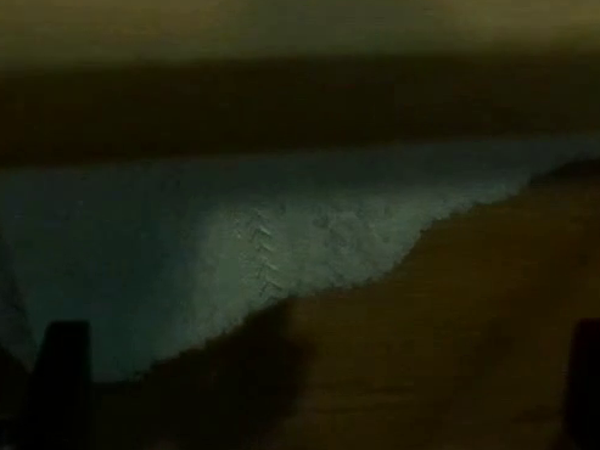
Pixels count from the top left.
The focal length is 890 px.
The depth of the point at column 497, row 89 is 0.09 m.
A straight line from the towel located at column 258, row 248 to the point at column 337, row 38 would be 0.19 m long.
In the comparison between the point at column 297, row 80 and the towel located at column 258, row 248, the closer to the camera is the point at column 297, row 80.
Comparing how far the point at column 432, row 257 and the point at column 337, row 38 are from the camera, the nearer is the point at column 337, row 38.
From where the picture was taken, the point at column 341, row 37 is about 0.08 m away.
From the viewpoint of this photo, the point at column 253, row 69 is 0.08 m away.
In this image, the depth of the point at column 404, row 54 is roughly 0.08 m.
